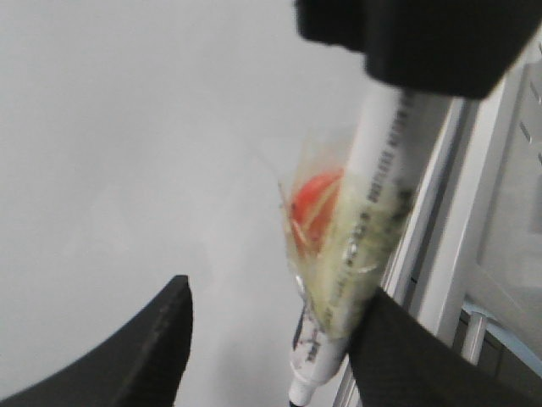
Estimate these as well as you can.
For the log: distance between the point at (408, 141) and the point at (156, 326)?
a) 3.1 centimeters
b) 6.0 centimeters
b
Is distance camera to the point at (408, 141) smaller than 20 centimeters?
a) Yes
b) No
a
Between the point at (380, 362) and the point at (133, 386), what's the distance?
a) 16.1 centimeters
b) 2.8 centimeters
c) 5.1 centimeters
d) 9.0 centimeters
c
